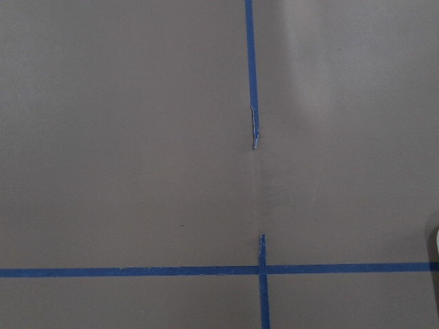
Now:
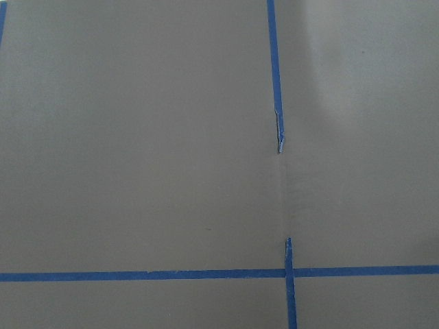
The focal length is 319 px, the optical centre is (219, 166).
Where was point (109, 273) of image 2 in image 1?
[81, 269]
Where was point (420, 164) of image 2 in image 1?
[394, 162]
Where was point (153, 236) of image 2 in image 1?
[127, 232]
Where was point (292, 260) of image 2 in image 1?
[265, 257]
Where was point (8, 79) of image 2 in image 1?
out of view
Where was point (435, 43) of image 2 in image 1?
[412, 41]
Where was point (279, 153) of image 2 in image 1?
[254, 149]
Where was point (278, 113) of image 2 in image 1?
[254, 109]
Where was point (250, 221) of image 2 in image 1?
[224, 218]
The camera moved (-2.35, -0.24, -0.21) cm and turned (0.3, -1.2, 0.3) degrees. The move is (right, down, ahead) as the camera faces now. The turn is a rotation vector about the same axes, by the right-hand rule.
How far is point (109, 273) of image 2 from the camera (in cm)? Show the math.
Same point in image 1: (81, 269)
Lens distortion: small
Corrected for the turn = (81, 269) rotated by (-0.3, 1.2, -0.3) degrees = (89, 271)
Shift in x = 89 - 109 = -20 px
Pixels from centre = 89 - 219 = -130 px
Depth = (focal length · move right - pixels from centre · move ahead) / shift = (319 · (-2.35) - (-130) · (-0.21)) / (-20) = (-749.65 - 27.3) / (-20) = -776.95 / (-20) = 38.8 cm
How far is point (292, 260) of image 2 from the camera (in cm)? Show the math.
Same point in image 1: (265, 257)
Lens distortion: small
Corrected for the turn = (265, 257) rotated by (-0.3, 1.2, -0.3) degrees = (272, 259)
Shift in x = 272 - 292 = -20 px
Pixels from centre = 272 - 219 = 53 px
Depth = (focal length · move right - pixels from centre · move ahead) / shift = (319 · (-2.35) - 53 · (-0.21)) / (-20) = (-749.65 - (-11.13)) / (-20) = -738.52 / (-20) = 36.9 cm
